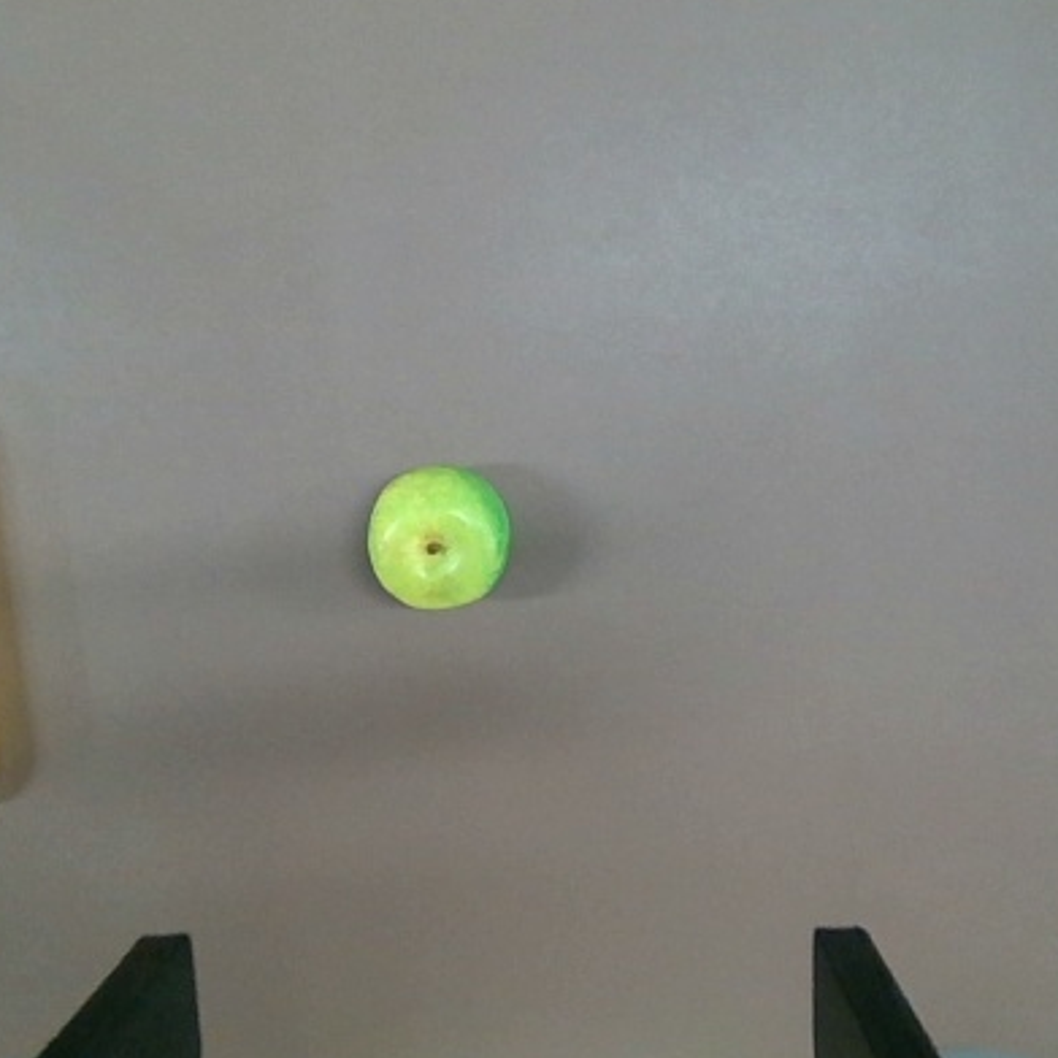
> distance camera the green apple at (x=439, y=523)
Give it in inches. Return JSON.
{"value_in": 22.6}
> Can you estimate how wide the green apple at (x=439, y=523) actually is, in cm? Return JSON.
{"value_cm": 7.8}
